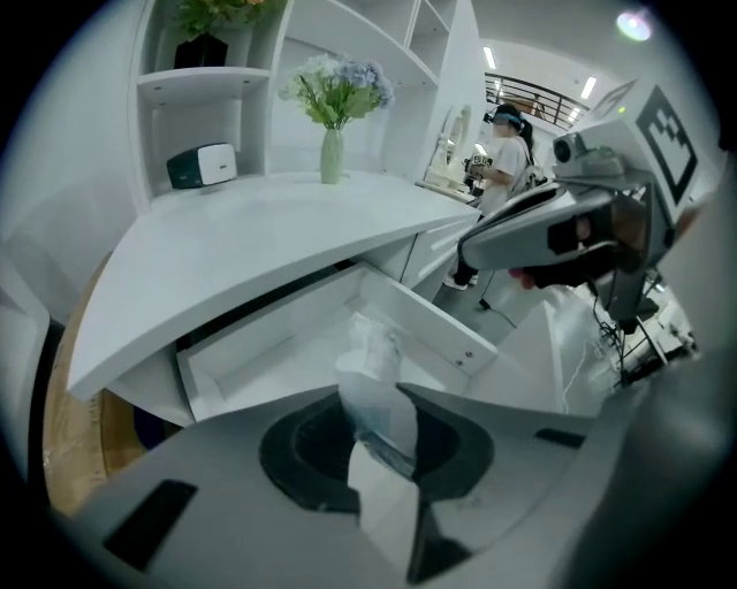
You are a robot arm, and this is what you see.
### How much further from the camera does the point at (425, 330) appear to be than the open white desk drawer at (282, 346)?
roughly 45 millimeters

### what's the real distance the point at (257, 326) to the open white desk drawer at (282, 346)
roughly 72 millimeters

### Along the viewing direction, how far away is the point at (228, 199)?
roughly 207 millimeters

### Please identify which of the point at (313, 338) and the point at (369, 254) is nearest the camera.
the point at (313, 338)

### Need depth of the point at (257, 326) from the camera.
roughly 213 millimeters

